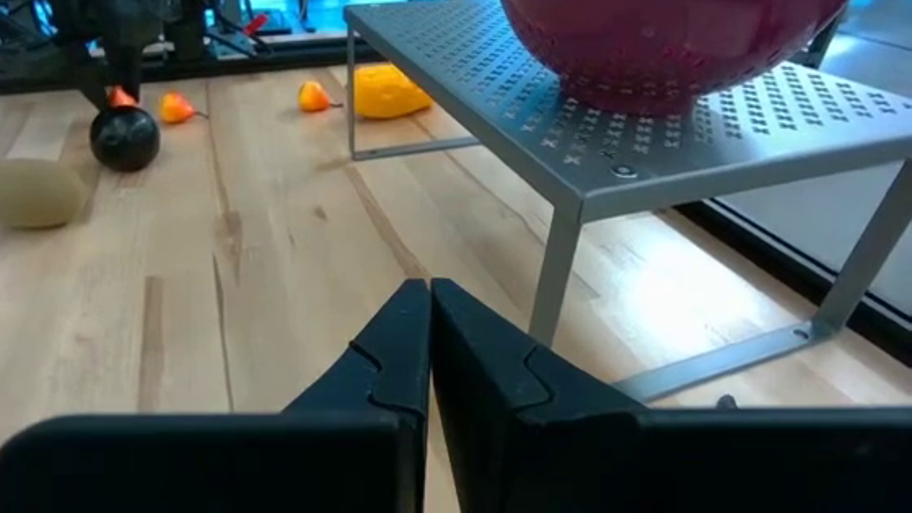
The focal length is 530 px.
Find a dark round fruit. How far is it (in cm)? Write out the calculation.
Position in the image: (124, 129)
Opposite edges: (90, 139), (158, 139)
Size in pixels = 158 − 90 = 68 px
Real size ≈ 5.5 cm
Distance = focal length × real size / size in pixels = 530 × 5.5 / 68 = 42.9 cm
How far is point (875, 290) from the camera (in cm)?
32.0
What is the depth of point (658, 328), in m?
0.32
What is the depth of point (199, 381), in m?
0.28
